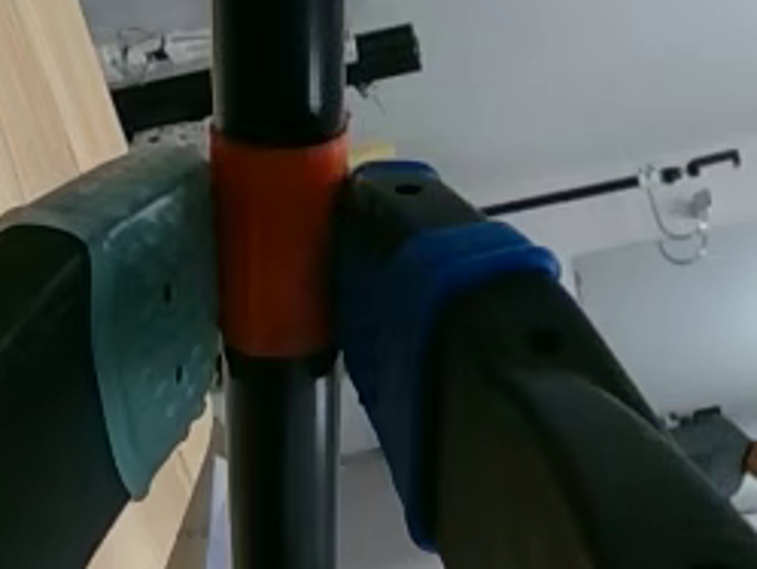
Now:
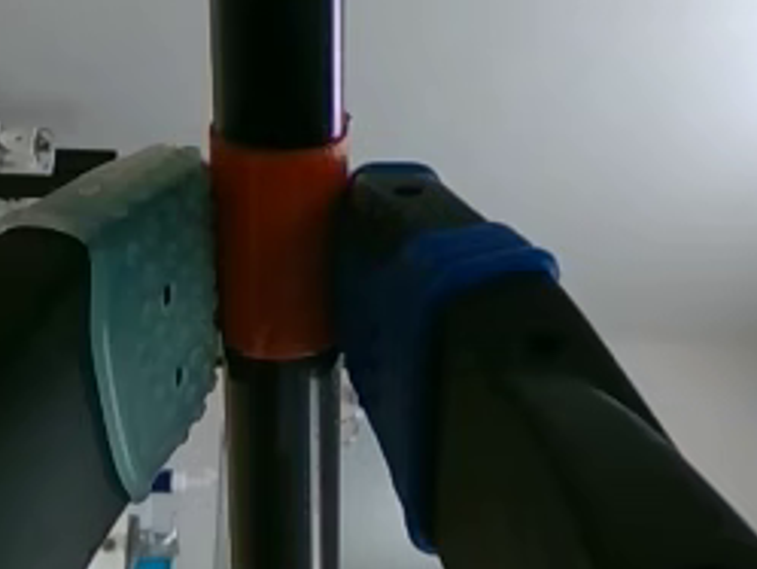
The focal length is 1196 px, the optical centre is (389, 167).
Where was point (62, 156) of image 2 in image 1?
[361, 38]
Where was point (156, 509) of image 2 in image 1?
hidden
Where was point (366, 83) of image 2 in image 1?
out of view
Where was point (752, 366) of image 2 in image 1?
out of view
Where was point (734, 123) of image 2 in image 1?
out of view
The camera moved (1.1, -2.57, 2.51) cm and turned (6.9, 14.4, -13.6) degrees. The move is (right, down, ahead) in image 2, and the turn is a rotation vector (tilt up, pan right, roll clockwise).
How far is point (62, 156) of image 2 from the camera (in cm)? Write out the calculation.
In image 1: (361, 38)
Lens distortion: small
With the camera's turn undone = (361, 38) rotated by (-6.9, -14.4, 13.6) degrees = (71, 140)
Shift in y = 140 − 156 = -16 px
Pixels from centre = 140 − 167 = -27 px
Depth = (focal length × move down − pixels from centre × move ahead) ÷ shift = (1196 × (-2.57) − (-27) × 2.51) ÷ (-16) = (-3073.72 − (-67.77)) ÷ (-16) = -3005.95 ÷ (-16) = 187.9 cm
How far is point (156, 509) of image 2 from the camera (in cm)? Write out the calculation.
In image 1: hidden, so can't triangulate
Depth ≈ 237.7 cm
